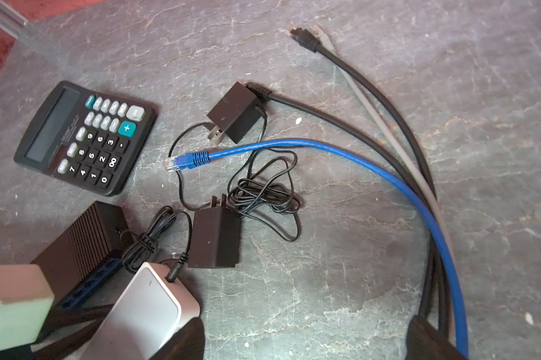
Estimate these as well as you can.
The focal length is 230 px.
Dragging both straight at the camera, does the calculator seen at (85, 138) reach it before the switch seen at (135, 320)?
No.

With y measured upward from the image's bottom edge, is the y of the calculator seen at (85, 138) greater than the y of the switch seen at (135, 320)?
Yes.

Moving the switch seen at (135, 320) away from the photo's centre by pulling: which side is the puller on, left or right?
Left.

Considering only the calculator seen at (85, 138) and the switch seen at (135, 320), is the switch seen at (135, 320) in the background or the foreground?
The foreground.

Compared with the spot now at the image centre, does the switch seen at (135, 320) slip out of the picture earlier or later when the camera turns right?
Earlier.

